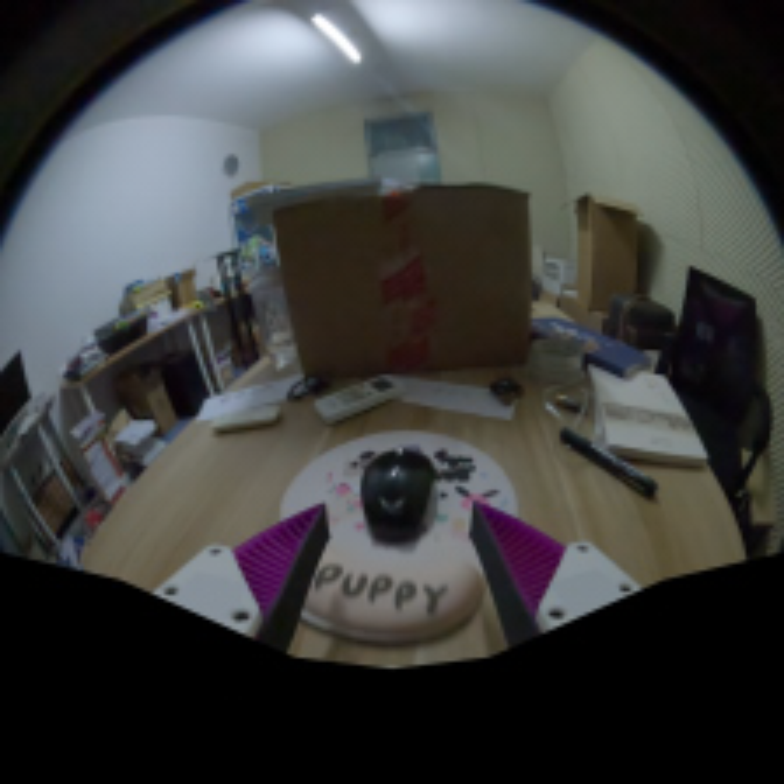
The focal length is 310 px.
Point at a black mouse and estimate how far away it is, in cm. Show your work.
Pixel: (397, 488)
Edges: (362, 497), (432, 497)
Size in pixels = 432 - 362 = 70 px
Real size ≈ 6.1 cm
Depth = focal length · real size / size in pixels = 310 · 6.1 / 70 = 27.0 cm
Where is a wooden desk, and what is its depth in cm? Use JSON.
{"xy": [211, 491], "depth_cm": 31.1}
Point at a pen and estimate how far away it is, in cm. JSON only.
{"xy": [603, 463], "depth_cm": 27.2}
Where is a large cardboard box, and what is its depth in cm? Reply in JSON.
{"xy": [404, 274], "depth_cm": 46.0}
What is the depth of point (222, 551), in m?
0.089
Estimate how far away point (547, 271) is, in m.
2.807
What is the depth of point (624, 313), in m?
1.299
